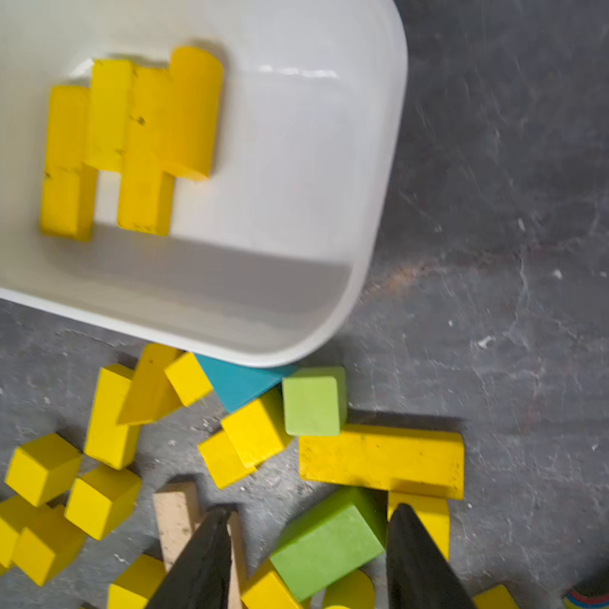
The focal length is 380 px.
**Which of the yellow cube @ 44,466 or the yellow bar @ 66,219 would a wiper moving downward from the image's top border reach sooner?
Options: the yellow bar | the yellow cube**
the yellow bar

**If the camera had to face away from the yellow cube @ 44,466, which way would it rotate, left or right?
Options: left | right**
right

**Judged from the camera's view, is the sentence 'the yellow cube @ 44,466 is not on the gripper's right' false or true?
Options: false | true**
true

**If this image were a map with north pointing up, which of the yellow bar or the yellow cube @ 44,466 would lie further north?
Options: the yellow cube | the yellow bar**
the yellow bar

